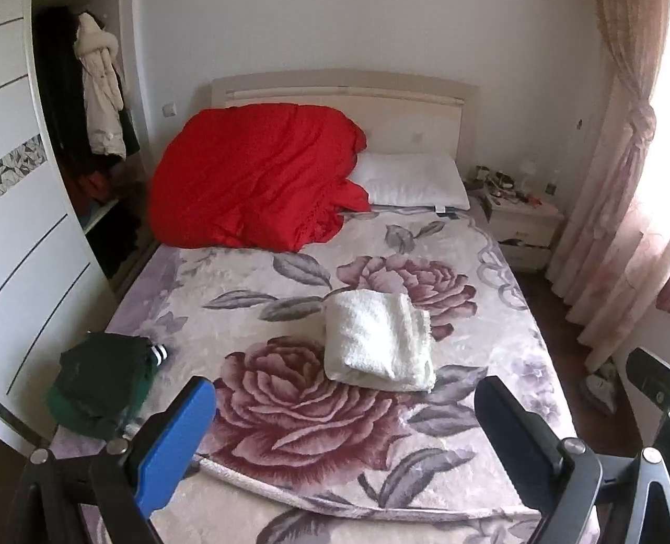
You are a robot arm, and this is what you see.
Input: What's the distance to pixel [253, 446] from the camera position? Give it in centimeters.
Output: 63.3
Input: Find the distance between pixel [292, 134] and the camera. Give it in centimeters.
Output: 129.7
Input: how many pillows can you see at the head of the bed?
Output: There is one pillow in view.
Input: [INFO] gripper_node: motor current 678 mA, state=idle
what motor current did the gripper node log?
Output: The gripper node logged a motor current of 678 mA.
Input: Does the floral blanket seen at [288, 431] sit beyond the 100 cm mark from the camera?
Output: no
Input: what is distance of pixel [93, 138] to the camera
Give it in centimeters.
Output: 132.8
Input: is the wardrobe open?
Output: Yes, the wardrobe is open and clothes are visible inside.
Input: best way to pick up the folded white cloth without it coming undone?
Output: Slide one jaw under the folded stack and grip all the layers together, then lift slowly.
